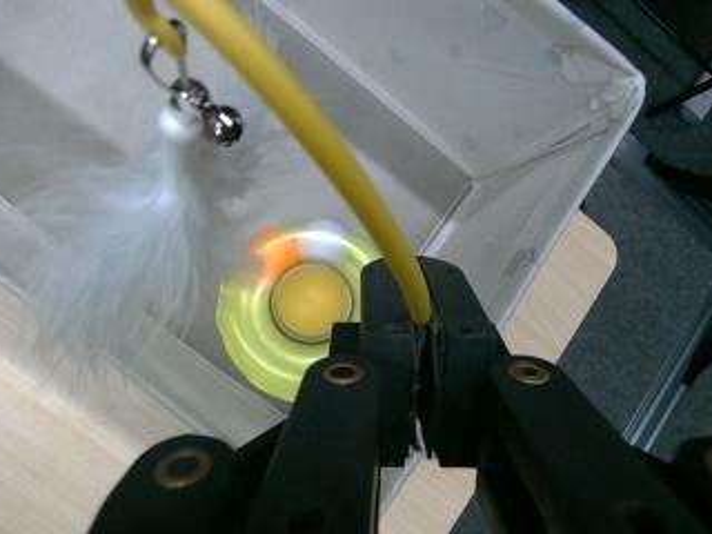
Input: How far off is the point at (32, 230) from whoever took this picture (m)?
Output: 0.360 meters.
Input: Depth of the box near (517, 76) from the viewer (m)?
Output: 0.315 meters.
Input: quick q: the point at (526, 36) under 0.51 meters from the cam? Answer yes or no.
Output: Yes.
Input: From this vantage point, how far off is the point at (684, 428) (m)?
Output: 1.148 meters.
